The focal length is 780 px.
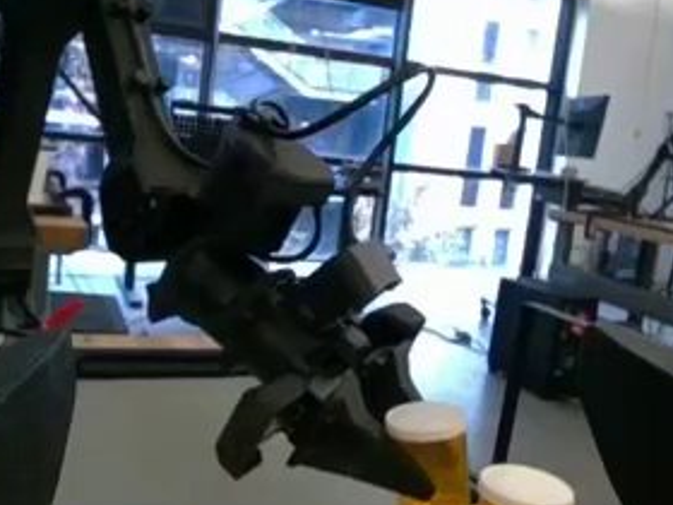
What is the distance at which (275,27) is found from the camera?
4.291m

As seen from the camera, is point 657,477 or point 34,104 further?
point 34,104

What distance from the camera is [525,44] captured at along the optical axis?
15.238 ft

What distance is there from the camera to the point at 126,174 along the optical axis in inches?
18.76

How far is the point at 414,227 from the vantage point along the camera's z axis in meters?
4.528

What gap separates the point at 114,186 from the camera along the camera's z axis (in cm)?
48.4

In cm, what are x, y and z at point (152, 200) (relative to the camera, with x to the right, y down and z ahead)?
(-11.1, -3.1, 46.1)

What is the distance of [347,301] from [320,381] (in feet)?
0.152

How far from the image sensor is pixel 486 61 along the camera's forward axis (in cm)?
460.9

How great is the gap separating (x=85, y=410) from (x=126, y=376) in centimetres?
9.9

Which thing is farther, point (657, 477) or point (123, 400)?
point (123, 400)

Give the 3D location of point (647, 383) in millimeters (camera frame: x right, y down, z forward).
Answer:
(37, 16, 97)

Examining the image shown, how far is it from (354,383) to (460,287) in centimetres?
419.3

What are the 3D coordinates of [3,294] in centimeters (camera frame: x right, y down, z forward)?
(-30.0, 3.8, 68.1)

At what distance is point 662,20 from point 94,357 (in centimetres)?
448.7

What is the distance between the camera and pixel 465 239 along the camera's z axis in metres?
4.585

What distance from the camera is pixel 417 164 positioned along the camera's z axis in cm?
450.3

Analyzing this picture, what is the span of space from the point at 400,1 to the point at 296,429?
14.230 ft

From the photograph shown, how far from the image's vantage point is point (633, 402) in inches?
3.92

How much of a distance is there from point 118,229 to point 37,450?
0.408m
